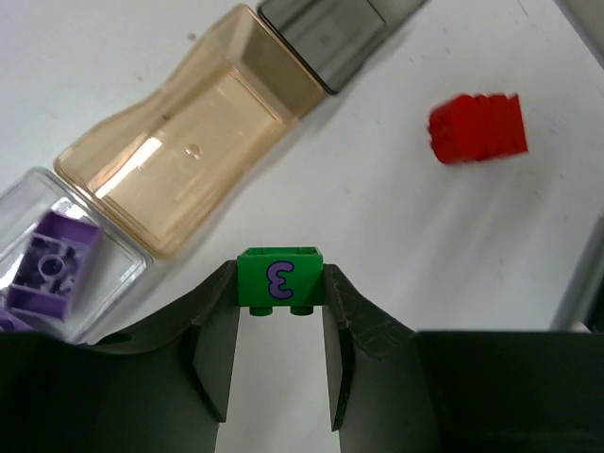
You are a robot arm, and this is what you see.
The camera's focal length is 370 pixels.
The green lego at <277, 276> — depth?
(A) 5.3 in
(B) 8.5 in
(A)
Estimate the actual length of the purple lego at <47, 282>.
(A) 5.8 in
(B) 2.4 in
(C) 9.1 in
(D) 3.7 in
(B)
